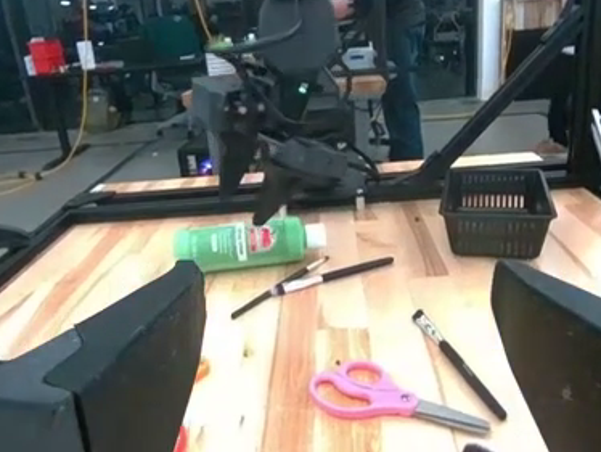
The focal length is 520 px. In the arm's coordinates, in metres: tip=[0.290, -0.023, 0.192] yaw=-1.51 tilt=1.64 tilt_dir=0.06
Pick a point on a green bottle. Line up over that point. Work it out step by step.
Green bottle: at (238, 245)
Where the gripper would land: below the image
Error right in the image: about -0.102 m
Error up in the image: about 0.411 m
Image right, in the arm's axes = (cos(yaw), sin(yaw)) = (cos(-1.51), sin(-1.51)) = (0.061, -0.998)
Image up, in the arm's axes = (-sin(yaw), cos(yaw)) = (0.998, 0.061)
Move = error right * image right + error up * image up = -0.102 * (0.061, -0.998) + 0.411 * (0.998, 0.061) = (0.404, 0.127) m
Target = tip + move = (0.290, -0.023) + (0.404, 0.127) = (0.694, 0.104) m
Distance to move = sqrt(0.404^2 + 0.127^2) = 0.423 m
Lined up before the move (within 0.02 m)? 0.423 >= 0.02, so no
